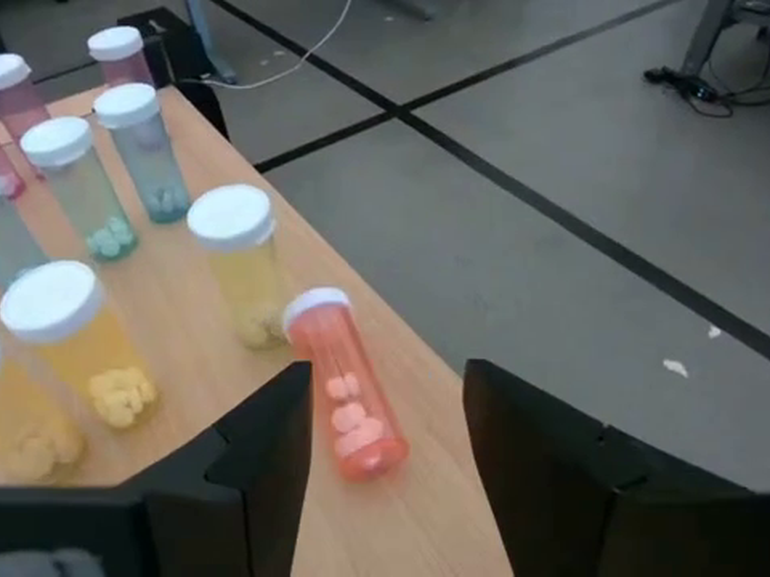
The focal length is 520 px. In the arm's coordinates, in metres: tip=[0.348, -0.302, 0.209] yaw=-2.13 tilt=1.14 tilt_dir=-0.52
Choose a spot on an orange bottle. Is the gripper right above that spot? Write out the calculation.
Orange bottle: at (369, 443)
Where the gripper would land: (393, 514)
Offset right in the image: about -0.006 m
Offset up in the image: about 0.017 m
Image right, in the arm's axes = (cos(yaw), sin(yaw)) = (cos(-2.13), sin(-2.13)) = (-0.531, -0.848)
Image up, in the arm's axes = (-sin(yaw), cos(yaw)) = (0.848, -0.531)
Move = offset right * image right + offset up * image up = -0.006 * (-0.531, -0.848) + 0.017 * (0.848, -0.531) = (0.018, -0.004) m
Target = tip + move = (0.348, -0.302) + (0.018, -0.004) = (0.366, -0.306) m
Length of the move = sqrt(0.018^2 + (-0.004)^2) = 0.018 m
Lined up (within 0.02 m)? 0.018 < 0.02, so yes
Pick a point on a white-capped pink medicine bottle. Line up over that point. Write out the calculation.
White-capped pink medicine bottle: at (2, 72)
Where the gripper would land: (393, 514)
Offset right in the image: about -0.177 m
Offset up in the image: about 0.190 m
Image right, in the arm's axes = (cos(yaw), sin(yaw)) = (cos(-2.13), sin(-2.13)) = (-0.531, -0.848)
Image up, in the arm's axes = (-sin(yaw), cos(yaw)) = (0.848, -0.531)
Move = offset right * image right + offset up * image up = -0.177 * (-0.531, -0.848) + 0.190 * (0.848, -0.531) = (0.255, 0.049) m
Target = tip + move = (0.348, -0.302) + (0.255, 0.049) = (0.603, -0.253) m
Length of the move = sqrt(0.255^2 + 0.049^2) = 0.260 m
Lined up before the move (within 0.02 m)? 0.260 >= 0.02, so no
